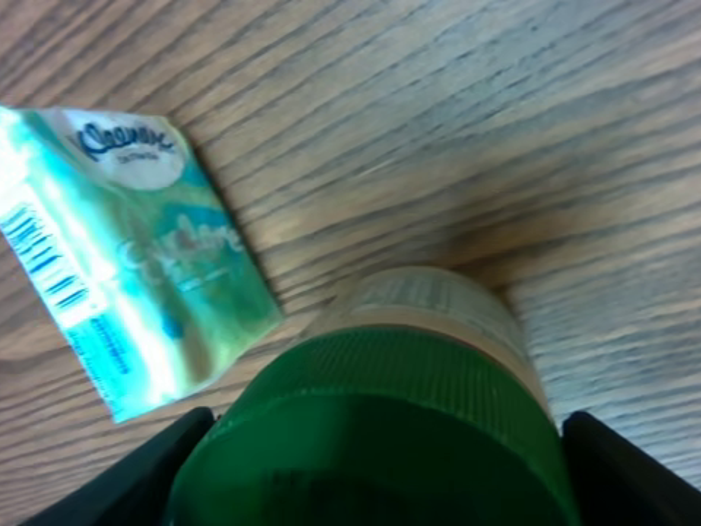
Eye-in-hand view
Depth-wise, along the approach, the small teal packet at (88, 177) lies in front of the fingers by 0.03 metres.
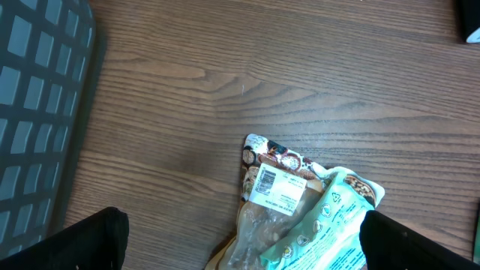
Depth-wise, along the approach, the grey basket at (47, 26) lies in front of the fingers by 0.14 metres.
